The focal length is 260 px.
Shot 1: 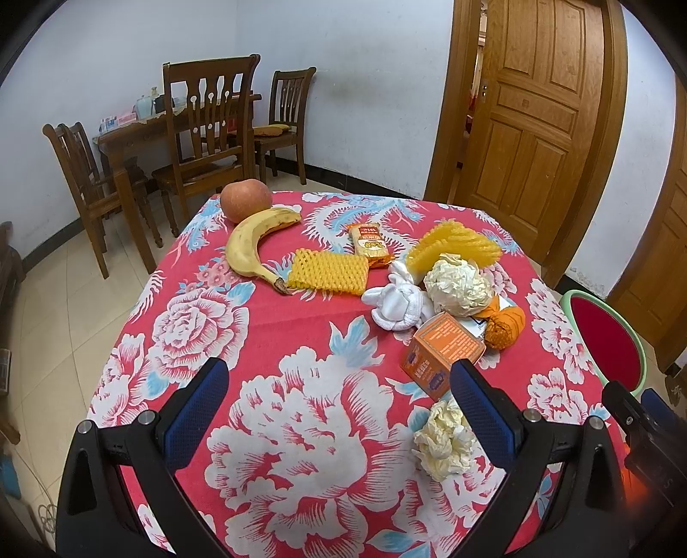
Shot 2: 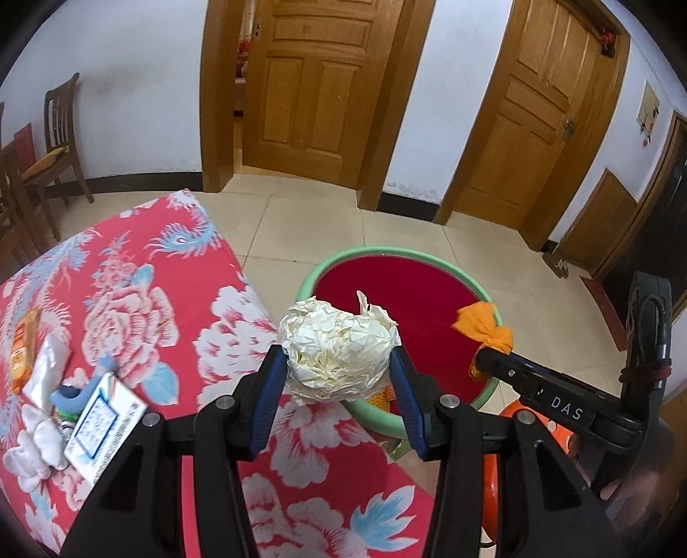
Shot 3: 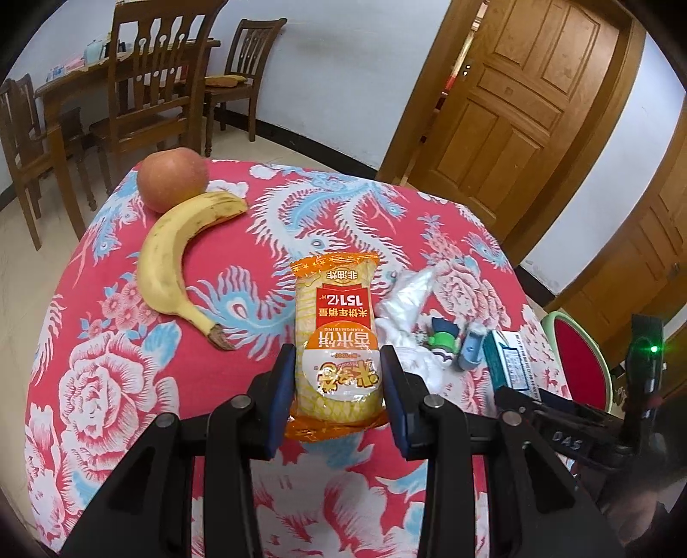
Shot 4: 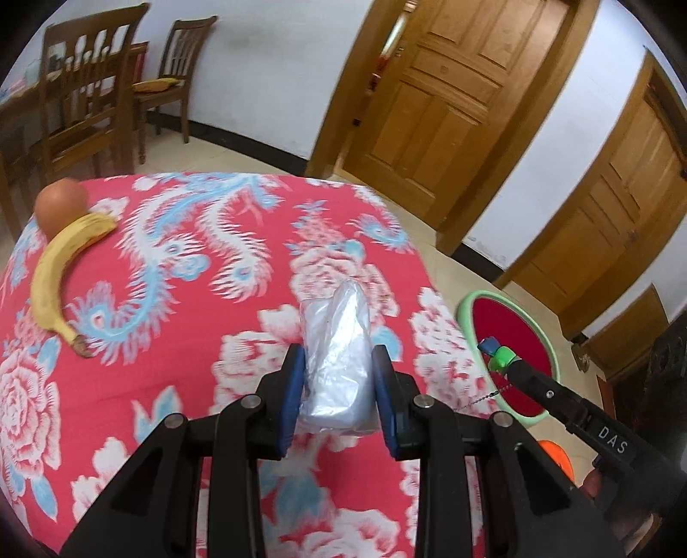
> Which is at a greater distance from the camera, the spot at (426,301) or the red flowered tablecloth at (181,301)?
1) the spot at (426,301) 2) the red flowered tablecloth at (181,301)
1) the spot at (426,301)
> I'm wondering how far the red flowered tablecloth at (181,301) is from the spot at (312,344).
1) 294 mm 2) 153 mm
2) 153 mm
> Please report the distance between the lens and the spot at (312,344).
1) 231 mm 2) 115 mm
2) 115 mm
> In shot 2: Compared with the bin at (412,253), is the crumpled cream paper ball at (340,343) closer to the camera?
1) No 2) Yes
2) Yes
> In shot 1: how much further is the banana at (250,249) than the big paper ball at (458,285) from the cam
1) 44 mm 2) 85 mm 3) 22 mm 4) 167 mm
2) 85 mm
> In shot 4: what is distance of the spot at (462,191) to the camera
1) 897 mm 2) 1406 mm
2) 1406 mm
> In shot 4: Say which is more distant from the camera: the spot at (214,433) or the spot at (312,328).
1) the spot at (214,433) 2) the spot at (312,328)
2) the spot at (312,328)
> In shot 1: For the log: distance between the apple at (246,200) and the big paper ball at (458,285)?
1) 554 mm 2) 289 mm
2) 289 mm
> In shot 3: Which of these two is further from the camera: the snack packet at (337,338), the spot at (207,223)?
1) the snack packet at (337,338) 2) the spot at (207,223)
2) the spot at (207,223)
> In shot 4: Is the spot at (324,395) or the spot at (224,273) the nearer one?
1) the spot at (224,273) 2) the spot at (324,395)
2) the spot at (324,395)
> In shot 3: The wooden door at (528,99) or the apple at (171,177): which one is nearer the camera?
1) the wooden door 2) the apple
2) the apple
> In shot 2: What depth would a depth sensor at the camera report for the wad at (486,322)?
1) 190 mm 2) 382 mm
1) 190 mm
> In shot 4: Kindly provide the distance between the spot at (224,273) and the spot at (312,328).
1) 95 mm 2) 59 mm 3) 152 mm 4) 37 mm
3) 152 mm
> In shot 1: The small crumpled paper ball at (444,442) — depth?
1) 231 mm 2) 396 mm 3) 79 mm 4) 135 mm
4) 135 mm
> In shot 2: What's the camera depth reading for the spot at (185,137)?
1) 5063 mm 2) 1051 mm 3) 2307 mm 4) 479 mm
2) 1051 mm
